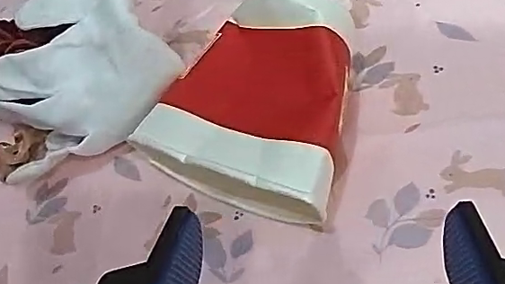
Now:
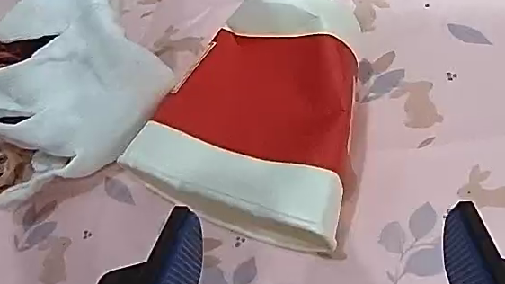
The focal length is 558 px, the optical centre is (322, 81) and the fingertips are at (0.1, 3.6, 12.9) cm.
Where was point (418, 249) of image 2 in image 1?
[401, 224]
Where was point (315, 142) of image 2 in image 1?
[310, 123]
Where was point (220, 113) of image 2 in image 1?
[224, 96]
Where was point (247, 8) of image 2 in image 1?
[250, 3]
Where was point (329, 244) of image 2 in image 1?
[320, 216]
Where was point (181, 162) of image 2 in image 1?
[187, 140]
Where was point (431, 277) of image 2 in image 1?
[414, 249]
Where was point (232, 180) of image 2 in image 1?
[233, 156]
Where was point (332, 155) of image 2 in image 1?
[324, 135]
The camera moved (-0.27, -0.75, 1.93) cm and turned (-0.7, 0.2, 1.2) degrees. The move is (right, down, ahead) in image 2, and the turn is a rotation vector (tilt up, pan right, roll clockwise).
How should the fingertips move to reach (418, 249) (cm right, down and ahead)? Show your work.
In image 1: (401, 224)
Lens distortion: too large to triangulate
Estimated depth ≈ 18.2 cm
Right of the camera ≈ 3.2 cm
Down from the camera ≈ 5.7 cm
From the fingertips = (right, down, depth) − fingertips = (3.2, 5.7, 18.2) − (0.1, 3.6, 12.9) = (3.1, 2.1, 5.3) cm
Would closing now pinch that exact spot? no
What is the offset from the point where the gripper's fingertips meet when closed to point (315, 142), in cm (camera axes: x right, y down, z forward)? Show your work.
In image 1: (310, 123)
Lens distortion: small
With the camera's turn undone = (310, 123) rotated by (0.7, -0.2, -1.2) degrees = (309, 116)
Parallax in y = 116 − 142 = -26 px
Pixels from centre = 116 − 81 = 35 px
Depth = (focal length × move down − pixels from centre × move ahead) ÷ parallax = (558 × (-0.75) − 35 × 1.93) ÷ (-26) = (-418.5 − 67.55) ÷ (-26) = -486.05 ÷ (-26) = 18.7 cm
Right of the camera = (x − centre x) × depth ÷ focal length = (315 − 322) × 18.7 ÷ 558 = -0.2 cm
Down from the camera = (y − centre y) × depth ÷ focal length = (142 − 81) × 18.7 ÷ 558 = 2.0 cm
From the fingertips = (right, down, depth) − fingertips = (-0.2, 2.0, 18.7) − (0.1, 3.6, 12.9) = (-0.3, -1.6, 5.8) cm
Would closing now pinch that exact spot? no
